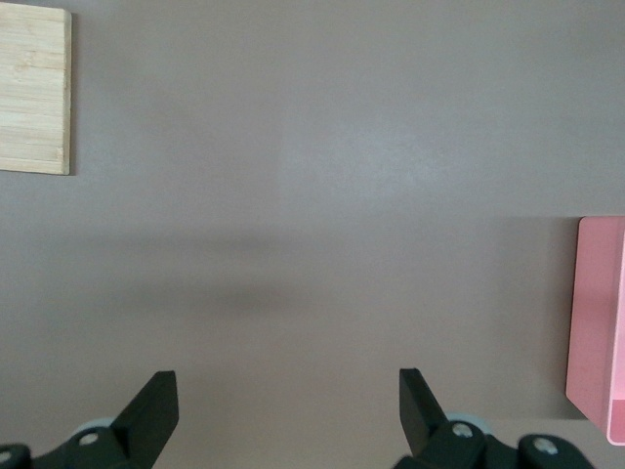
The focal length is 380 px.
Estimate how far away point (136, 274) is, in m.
0.596
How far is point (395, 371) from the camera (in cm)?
61.4
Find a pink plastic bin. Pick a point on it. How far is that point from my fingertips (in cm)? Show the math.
Where the fingertips would meet: at (289, 373), depth ≈ 16.4 cm
Pink plastic bin: at (596, 376), depth ≈ 54.0 cm
Forward = object depth - fingertip depth = 54.0 - 16.4 = 37.6 cm
Right of the fingertips ≈ 41.7 cm
Down from the fingertips ≈ 14.3 cm
Distance = √(forward² + right² + down²) = √(37.6² + 41.7² + 14.3²) = 57.9 cm
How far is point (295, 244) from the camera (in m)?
0.592
